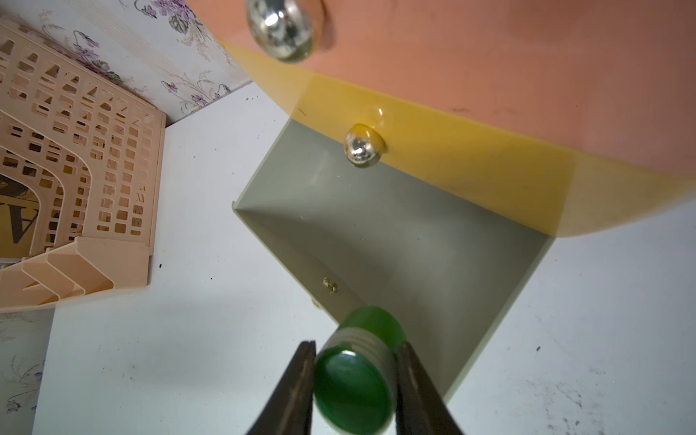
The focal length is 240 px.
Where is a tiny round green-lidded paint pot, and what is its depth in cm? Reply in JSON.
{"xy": [356, 358], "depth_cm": 7.6}
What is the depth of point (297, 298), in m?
0.289
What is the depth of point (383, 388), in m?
0.074
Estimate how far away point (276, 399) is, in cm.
6.6
